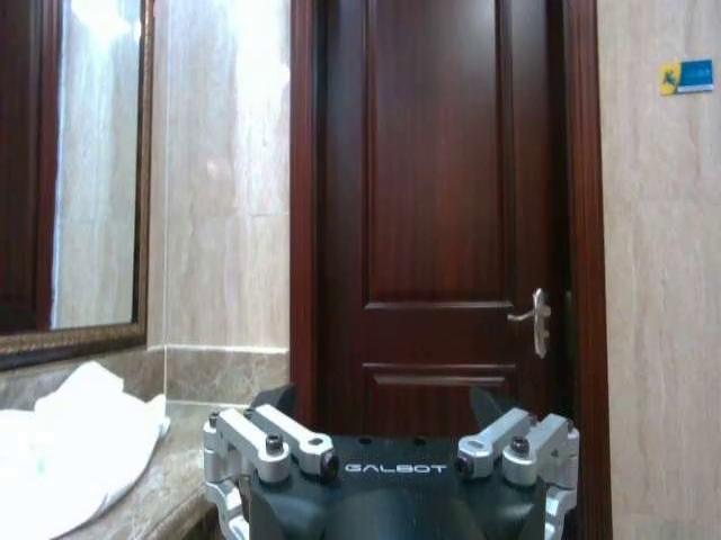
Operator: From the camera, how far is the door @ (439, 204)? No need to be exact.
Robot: 110 centimeters
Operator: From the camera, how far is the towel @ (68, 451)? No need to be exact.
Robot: 60 centimeters
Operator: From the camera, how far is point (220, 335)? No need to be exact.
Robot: 106 centimeters
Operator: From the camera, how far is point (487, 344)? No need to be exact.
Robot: 107 centimeters
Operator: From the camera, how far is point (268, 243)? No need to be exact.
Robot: 106 centimeters
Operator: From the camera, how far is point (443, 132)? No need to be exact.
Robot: 111 centimeters
